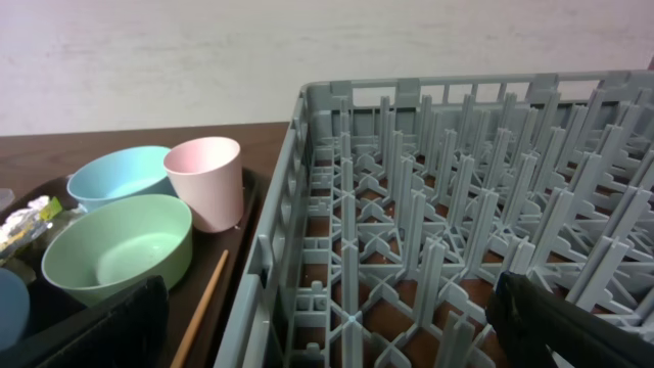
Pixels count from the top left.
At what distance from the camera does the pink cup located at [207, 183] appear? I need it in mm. 309 mm
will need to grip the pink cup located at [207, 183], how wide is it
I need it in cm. 6.7 cm
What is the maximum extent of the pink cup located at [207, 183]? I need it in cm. 10.0 cm
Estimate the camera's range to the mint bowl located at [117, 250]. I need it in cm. 33.0 cm
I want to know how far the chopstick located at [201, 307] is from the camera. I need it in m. 0.273 m
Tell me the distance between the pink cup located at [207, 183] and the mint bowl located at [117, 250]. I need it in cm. 12.2 cm
